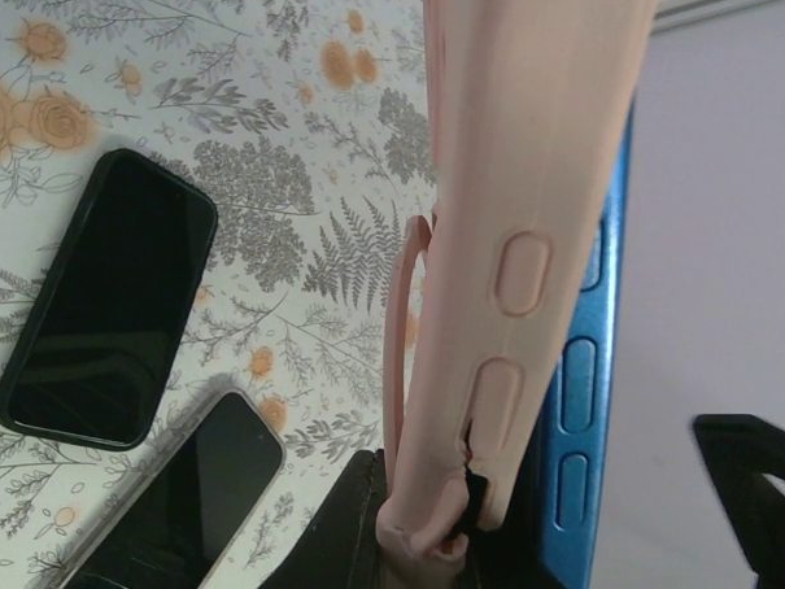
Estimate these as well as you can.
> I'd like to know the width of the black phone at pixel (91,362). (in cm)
7.5 cm.
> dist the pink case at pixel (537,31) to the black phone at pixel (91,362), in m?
0.298 m.
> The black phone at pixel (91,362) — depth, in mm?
280 mm.
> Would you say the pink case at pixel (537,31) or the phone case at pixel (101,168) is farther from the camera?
The phone case.
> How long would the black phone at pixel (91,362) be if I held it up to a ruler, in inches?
5.9 in.
